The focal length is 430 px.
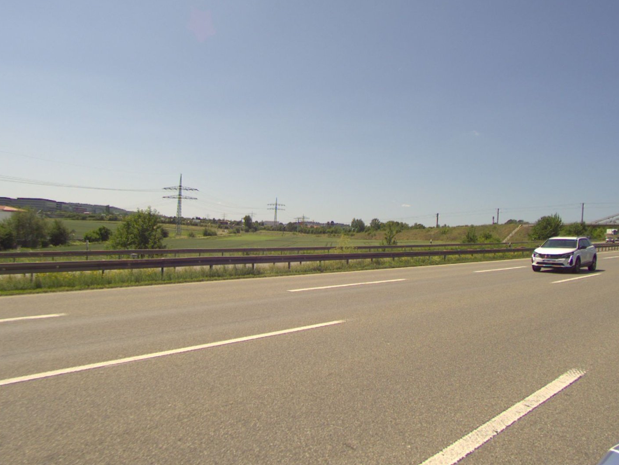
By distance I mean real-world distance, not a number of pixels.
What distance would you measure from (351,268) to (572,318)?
40.5 ft

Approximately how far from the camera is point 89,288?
12036 millimetres

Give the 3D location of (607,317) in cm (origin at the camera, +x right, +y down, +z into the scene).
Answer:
(565, 155, 873)

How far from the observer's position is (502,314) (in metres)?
8.80

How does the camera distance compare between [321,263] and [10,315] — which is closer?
[10,315]

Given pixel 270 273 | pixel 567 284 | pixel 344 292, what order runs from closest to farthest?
pixel 344 292 < pixel 567 284 < pixel 270 273

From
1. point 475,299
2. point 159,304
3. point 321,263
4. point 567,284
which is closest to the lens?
point 159,304

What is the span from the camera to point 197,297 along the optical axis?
1062 cm

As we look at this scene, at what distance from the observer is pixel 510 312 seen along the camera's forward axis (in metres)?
9.02

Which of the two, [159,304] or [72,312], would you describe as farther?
[159,304]

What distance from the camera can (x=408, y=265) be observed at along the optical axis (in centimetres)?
2370

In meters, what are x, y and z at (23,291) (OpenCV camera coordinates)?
(-7.54, 1.51, 10.88)

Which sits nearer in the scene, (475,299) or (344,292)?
(475,299)

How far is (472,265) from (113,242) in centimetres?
2475

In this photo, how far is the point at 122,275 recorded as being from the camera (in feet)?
44.7

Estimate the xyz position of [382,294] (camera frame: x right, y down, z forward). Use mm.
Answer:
(1885, 1553, 11443)

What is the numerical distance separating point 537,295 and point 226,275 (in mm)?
10017

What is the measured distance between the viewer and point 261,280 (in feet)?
49.5

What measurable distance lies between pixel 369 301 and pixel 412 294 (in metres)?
2.07

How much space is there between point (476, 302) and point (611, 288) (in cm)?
607

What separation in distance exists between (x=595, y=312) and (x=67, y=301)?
11387mm

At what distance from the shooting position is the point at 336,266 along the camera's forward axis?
809 inches

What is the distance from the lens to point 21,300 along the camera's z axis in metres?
9.73
